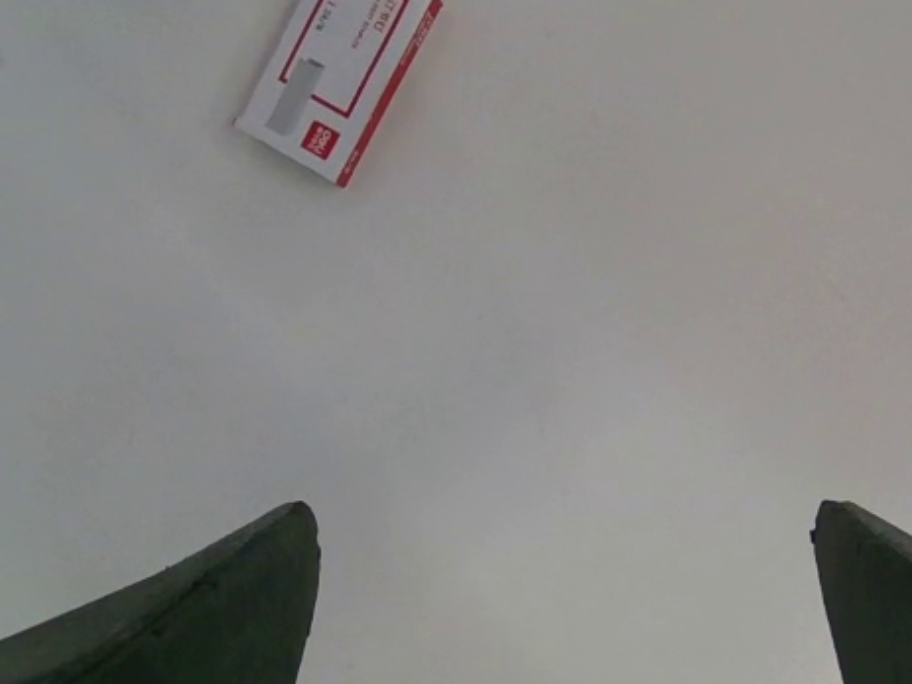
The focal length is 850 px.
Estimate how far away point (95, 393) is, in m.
0.296
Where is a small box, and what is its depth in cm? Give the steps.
Pixel: (365, 12)
Endpoints: (284, 34), (395, 93)
Size in pixels = √((395 - 284)² + (93 - 34)²) = 126 px
True size ≈ 4.1 cm
Depth = focal length · true size / size in pixels = 850 · 4.1 / 126 = 27.7 cm
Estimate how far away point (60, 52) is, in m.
0.293
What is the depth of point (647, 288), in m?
0.274
